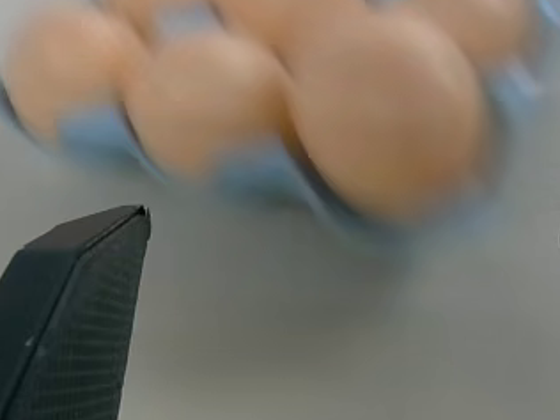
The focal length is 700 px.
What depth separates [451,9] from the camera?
0.568 ft

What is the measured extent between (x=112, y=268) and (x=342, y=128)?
0.073 meters

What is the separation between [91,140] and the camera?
17.4 centimetres

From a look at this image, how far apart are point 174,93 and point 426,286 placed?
0.237 feet

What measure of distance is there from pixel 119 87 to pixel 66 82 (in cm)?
1.4

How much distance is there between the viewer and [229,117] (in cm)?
16.0

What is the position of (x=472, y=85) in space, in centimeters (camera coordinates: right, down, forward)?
(4.1, -2.7, 14.9)

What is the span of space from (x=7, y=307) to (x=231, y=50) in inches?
4.20

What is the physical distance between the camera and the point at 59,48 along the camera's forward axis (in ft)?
0.584

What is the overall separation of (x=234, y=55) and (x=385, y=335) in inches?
2.84

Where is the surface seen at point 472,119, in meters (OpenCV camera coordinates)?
(0.041, -0.019, 0.147)

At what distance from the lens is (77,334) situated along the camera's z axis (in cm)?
7.2

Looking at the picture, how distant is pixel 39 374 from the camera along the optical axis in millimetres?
64

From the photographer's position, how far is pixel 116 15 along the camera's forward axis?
210 millimetres

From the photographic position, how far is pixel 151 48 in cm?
17.7

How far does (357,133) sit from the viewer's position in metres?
0.145

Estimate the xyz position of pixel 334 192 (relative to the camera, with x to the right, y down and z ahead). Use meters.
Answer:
(0.012, -0.004, 0.156)

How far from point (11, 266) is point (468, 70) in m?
0.109
